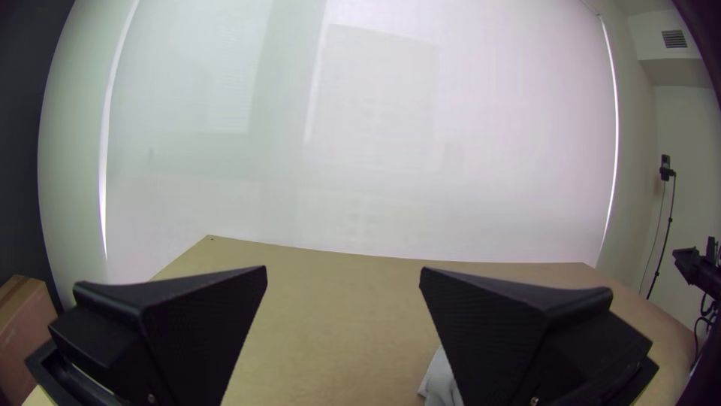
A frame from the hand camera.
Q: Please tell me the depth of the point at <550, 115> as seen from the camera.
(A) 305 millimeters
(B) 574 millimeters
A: B
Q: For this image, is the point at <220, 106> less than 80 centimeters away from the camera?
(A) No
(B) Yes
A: B
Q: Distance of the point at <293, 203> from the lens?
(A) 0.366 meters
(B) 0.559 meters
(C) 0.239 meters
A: B
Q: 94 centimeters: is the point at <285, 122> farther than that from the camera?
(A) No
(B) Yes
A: A
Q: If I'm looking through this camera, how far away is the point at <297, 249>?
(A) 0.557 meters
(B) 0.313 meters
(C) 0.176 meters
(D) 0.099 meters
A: A
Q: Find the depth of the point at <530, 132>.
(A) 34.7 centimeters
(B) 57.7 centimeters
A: B
